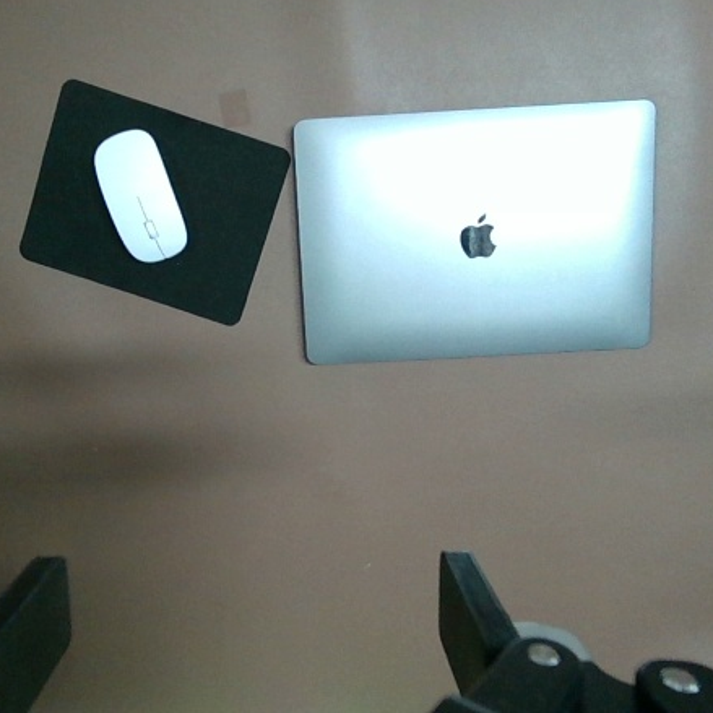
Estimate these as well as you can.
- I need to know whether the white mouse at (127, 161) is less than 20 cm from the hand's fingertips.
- no
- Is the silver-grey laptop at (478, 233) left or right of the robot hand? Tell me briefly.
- Right, no doubt.
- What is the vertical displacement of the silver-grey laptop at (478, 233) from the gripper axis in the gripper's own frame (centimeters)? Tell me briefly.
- Roughly 11.2 cm up.
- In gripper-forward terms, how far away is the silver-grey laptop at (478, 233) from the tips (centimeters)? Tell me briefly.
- I'd say 38.8 cm.
